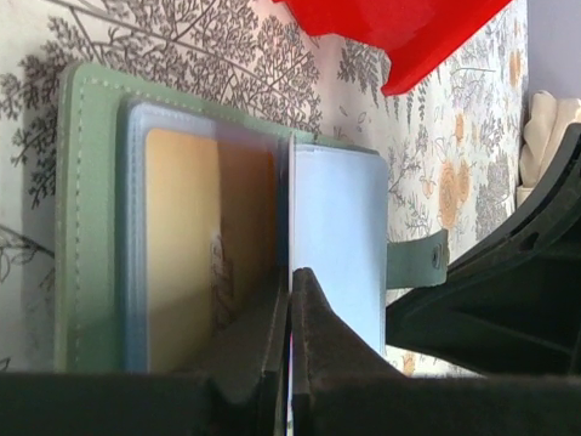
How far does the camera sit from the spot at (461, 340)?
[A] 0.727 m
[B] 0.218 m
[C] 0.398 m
[B]
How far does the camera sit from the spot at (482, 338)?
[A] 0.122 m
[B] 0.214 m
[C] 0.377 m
[B]
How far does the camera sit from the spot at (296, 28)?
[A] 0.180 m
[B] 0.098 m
[A]
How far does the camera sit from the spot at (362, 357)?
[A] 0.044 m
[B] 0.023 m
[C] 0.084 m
[C]
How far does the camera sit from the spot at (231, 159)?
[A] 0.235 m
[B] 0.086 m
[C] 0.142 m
[C]
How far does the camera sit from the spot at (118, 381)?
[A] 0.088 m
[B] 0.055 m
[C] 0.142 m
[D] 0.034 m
[D]
